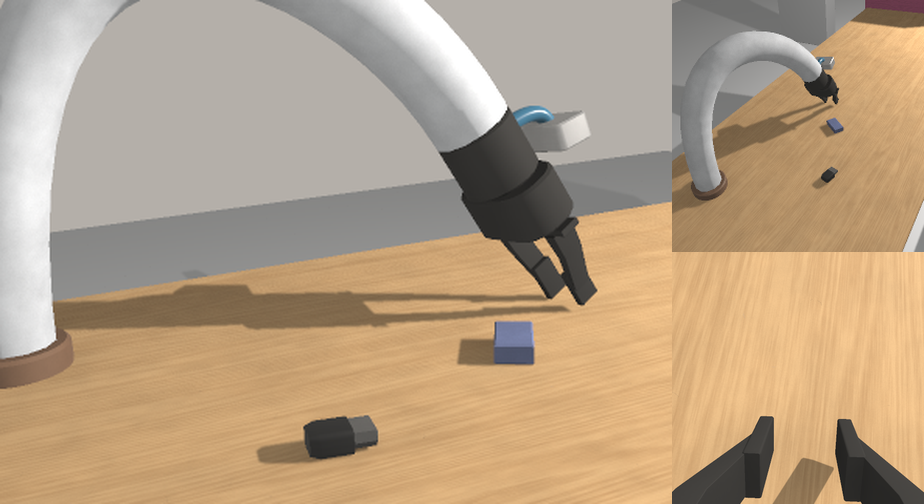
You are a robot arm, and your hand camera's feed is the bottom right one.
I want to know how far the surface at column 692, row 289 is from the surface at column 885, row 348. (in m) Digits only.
0.127

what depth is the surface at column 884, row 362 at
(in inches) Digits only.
6.0

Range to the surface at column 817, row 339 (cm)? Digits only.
15.3

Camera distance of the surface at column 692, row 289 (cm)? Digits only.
15.4

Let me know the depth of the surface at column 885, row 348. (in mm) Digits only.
155

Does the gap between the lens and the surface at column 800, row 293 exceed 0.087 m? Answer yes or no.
Yes.

